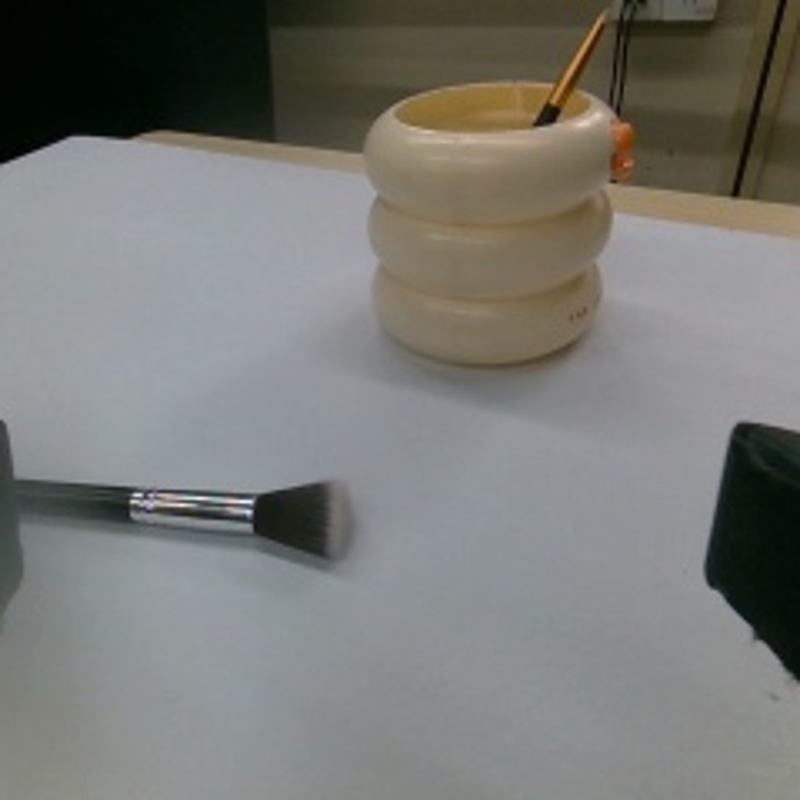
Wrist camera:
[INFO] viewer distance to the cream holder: 11 inches
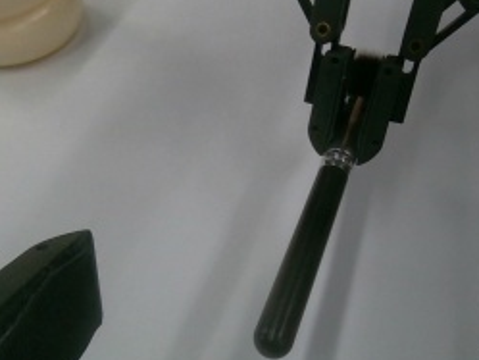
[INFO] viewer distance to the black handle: 5 inches
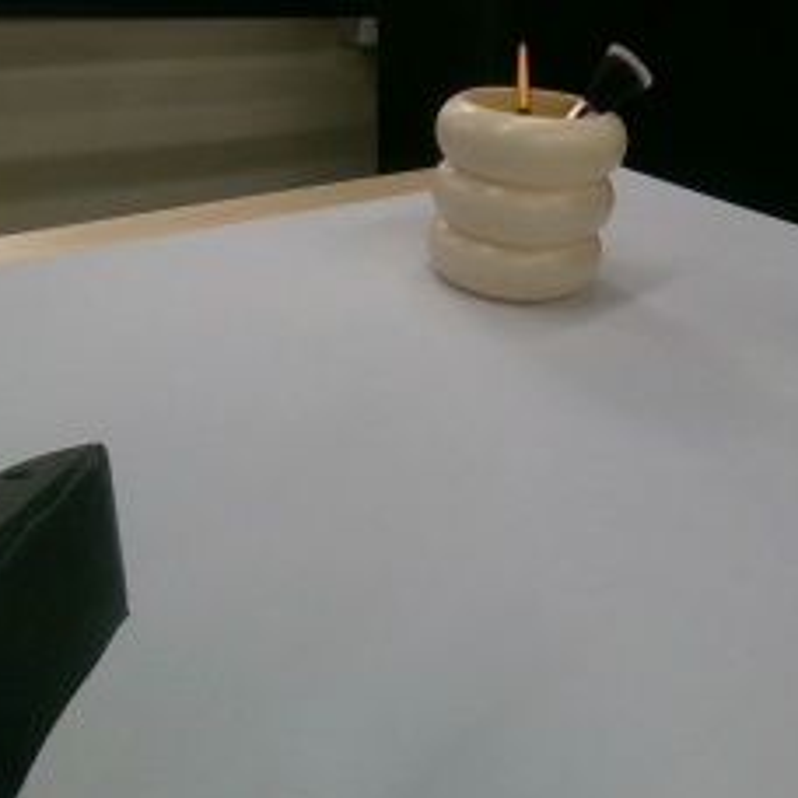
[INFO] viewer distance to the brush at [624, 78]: 15 inches
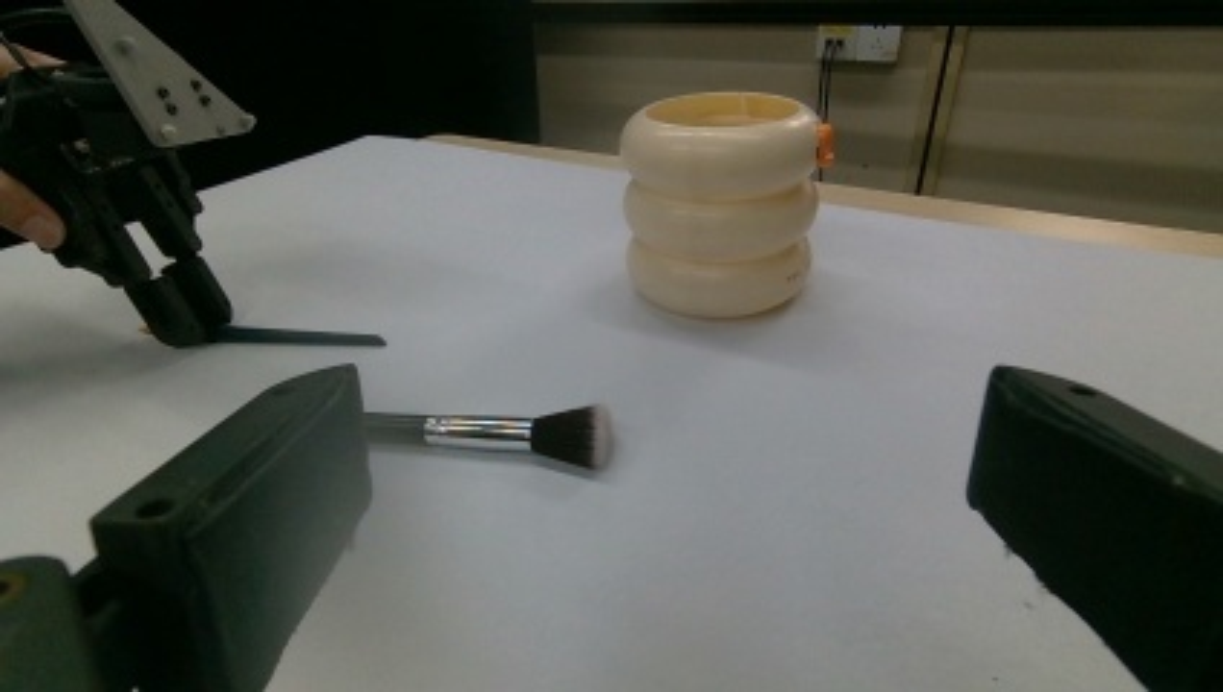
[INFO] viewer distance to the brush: 10 inches
